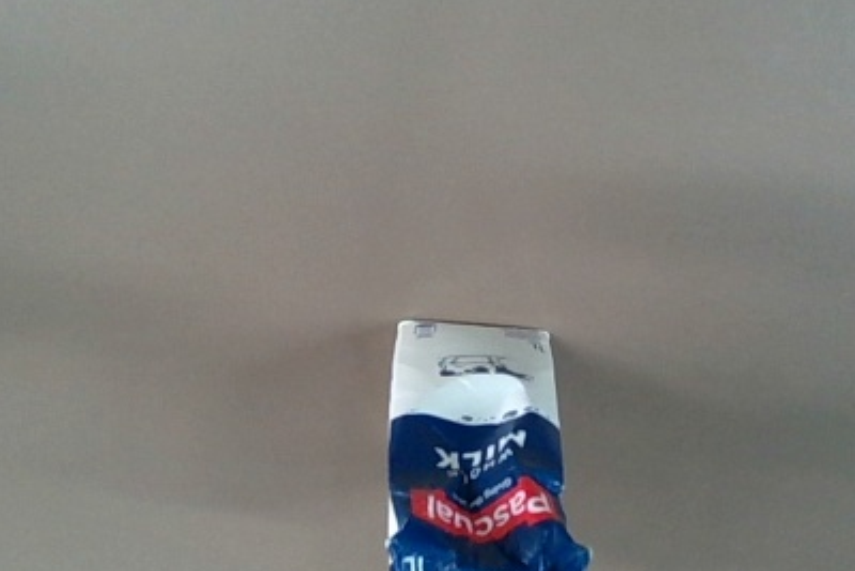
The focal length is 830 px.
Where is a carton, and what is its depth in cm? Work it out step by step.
Pixel: (477, 544)
Edge pixels: (388, 535), (578, 542)
Apparent span = sqrt((578 - 388)^2 + (542 - 535)^2) = 190 px
Real span: about 5.6 cm
Distance from the camera = focal length * real span / apparent span = 830 * 5.6 / 190 = 24.5 cm
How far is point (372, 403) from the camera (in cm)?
42.7
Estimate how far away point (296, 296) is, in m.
0.405
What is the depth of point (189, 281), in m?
0.404
